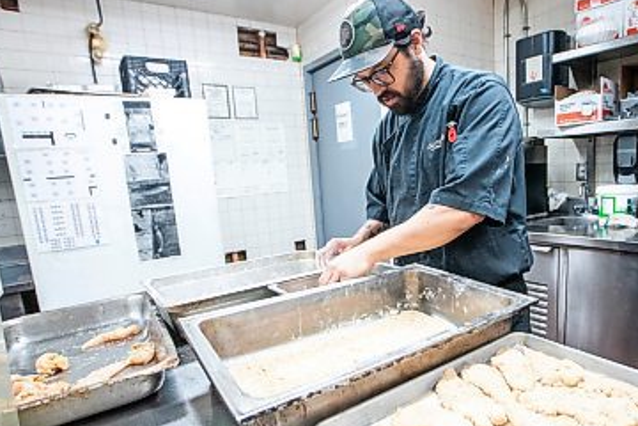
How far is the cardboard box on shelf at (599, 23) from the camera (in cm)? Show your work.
Opposite edges: (575, 32), (623, 17)
Actual size: about 28.2 cm
Apparent size = sqrt((623 - 575)^2 + (32 - 17)^2) = 50 px
Focal length: about 400 px
Depth = focal length * actual size / apparent size = 400 * 28.2 / 50 = 225.6 cm
